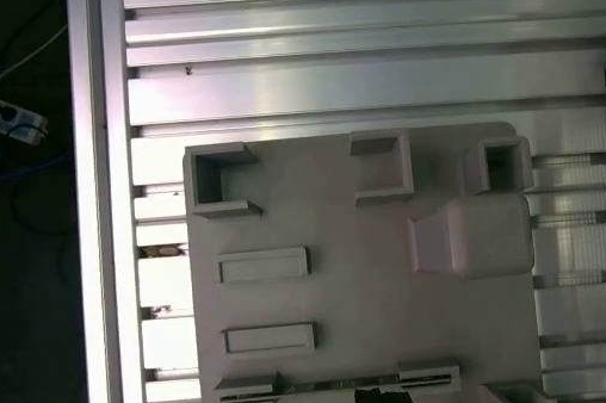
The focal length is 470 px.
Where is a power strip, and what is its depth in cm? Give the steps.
Location: (26, 135)
Edge pixels: (4, 133), (14, 105)
Span in the image = √((14 - 4)² + (133 - 105)²) = 30 px
True span ≈ 7.0 cm
Depth = focal length × true span / span in the image = 470 × 7.0 / 30 = 109.7 cm
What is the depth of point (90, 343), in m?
0.30
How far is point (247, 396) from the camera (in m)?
0.28
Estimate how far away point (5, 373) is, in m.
1.10
